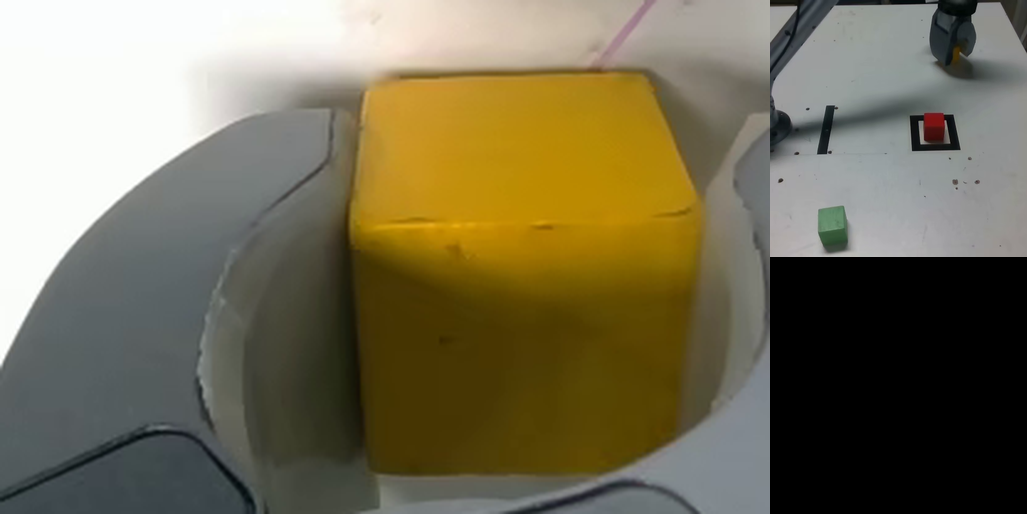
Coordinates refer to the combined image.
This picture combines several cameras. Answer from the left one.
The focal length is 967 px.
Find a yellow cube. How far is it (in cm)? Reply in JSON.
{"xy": [524, 275], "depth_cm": 10.6}
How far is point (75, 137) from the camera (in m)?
0.162
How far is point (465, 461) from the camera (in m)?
0.119
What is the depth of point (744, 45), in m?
0.143
